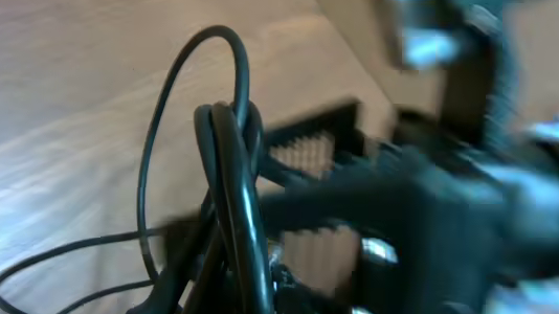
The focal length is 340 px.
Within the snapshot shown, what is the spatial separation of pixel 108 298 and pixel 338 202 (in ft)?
0.954

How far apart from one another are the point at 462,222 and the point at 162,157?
34.8cm

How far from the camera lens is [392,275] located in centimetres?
8.6

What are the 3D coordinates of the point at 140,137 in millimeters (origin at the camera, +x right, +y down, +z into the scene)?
(-154, -21, 372)

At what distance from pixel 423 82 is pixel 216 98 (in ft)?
1.535

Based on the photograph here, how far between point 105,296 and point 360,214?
0.294 meters

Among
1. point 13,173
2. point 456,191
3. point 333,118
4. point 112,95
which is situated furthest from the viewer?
point 112,95

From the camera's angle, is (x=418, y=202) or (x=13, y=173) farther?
(x=13, y=173)

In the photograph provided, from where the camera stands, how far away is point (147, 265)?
32.2 centimetres

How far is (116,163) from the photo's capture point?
34.5 centimetres

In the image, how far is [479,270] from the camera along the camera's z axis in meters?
0.082

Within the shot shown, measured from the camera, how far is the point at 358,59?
0.755 metres

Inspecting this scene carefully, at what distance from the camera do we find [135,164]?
356mm

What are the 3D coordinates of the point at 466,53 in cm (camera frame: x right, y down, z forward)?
(6.3, -3.5, 11.7)

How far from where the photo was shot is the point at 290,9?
0.660 metres

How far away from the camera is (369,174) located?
0.089 metres

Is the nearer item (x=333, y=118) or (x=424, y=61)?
(x=424, y=61)
